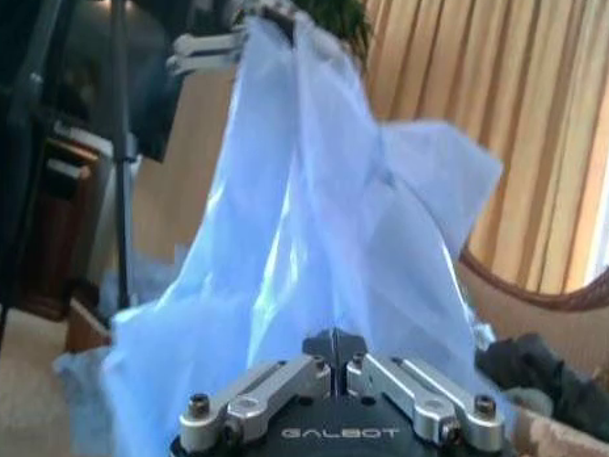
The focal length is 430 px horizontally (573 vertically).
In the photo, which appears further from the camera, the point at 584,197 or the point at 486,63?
the point at 486,63

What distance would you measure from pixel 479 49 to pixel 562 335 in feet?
4.55

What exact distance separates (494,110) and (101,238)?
2232mm

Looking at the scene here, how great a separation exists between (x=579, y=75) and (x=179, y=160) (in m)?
2.24

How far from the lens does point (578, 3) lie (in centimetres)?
218.6

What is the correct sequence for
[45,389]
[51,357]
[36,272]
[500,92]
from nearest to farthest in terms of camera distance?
[45,389] → [51,357] → [36,272] → [500,92]

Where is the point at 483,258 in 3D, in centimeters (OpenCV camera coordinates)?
(97.9, 11.9, 233.5)

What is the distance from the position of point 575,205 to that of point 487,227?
0.42 meters

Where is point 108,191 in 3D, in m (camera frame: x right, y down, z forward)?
(-1.055, -0.152, 2.287)

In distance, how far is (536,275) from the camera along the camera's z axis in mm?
2192

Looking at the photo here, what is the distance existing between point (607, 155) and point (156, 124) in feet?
7.60

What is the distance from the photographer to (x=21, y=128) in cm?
75.9

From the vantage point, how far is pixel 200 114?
2.68 m

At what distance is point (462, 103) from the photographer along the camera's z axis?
2.47m

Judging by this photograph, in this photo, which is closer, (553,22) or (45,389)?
(45,389)

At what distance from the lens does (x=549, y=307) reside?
1.60 meters

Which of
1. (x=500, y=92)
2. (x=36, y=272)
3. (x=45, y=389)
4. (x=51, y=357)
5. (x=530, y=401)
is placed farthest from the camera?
(x=500, y=92)

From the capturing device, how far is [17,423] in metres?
1.18

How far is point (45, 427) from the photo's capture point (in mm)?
1209

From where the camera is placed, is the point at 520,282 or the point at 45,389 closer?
the point at 45,389

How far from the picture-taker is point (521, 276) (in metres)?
2.22

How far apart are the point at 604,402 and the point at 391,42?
2047 millimetres

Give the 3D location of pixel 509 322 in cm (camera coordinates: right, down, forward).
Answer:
(77.6, 26.5, 161.9)
